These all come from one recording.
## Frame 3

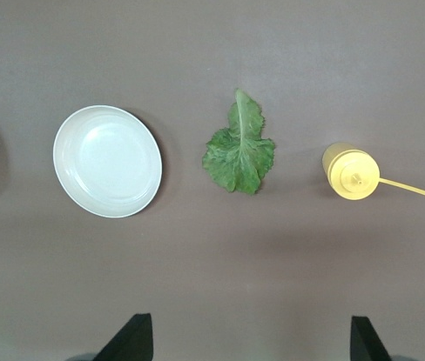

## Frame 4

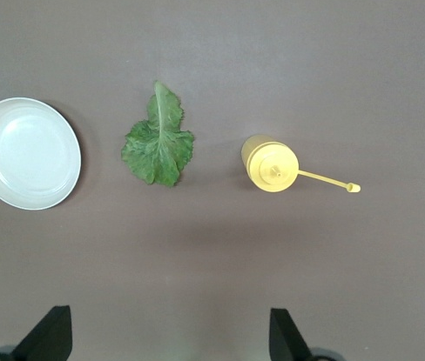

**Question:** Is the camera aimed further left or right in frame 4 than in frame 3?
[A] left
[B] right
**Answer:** B

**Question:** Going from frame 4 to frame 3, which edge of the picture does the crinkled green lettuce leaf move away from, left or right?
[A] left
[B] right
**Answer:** A

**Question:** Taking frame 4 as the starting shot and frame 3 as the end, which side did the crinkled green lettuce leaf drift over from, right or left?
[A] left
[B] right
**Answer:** A

